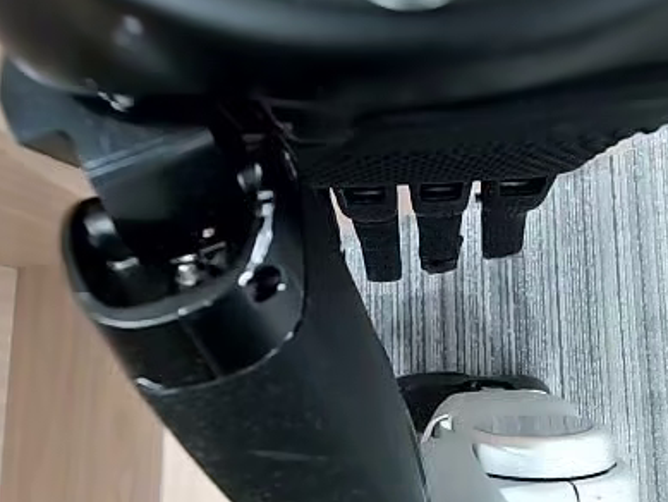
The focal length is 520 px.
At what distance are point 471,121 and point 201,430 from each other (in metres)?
0.05

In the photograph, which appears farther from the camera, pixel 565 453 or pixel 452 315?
pixel 452 315

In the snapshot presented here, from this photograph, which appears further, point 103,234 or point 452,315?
point 452,315

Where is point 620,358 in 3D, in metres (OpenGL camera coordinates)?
(0.308, -0.114, -0.526)

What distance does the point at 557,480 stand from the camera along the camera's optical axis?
23.3 cm

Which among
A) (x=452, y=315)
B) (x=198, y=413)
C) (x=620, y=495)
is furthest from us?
(x=452, y=315)

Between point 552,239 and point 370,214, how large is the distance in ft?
1.70

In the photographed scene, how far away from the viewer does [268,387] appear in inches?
2.56

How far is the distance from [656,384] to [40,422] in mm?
693

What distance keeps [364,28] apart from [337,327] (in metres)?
0.04

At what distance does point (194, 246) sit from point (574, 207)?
59.1 centimetres

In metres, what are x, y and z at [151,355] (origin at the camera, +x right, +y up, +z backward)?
(-0.021, -0.012, -0.061)

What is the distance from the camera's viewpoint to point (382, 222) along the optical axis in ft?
0.41

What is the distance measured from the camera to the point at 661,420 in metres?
0.50

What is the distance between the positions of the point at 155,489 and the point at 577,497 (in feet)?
1.56

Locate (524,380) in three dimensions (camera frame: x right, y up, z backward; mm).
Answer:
(209, -142, -542)

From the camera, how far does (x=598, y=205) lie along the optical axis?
570 millimetres

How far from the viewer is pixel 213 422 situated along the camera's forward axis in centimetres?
6.7

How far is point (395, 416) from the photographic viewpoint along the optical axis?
84mm

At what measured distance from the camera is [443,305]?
0.60 meters

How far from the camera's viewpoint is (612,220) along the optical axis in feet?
1.84

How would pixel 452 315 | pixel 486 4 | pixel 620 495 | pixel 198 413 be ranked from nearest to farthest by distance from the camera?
pixel 486 4
pixel 198 413
pixel 620 495
pixel 452 315

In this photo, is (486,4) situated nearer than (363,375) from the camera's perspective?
Yes
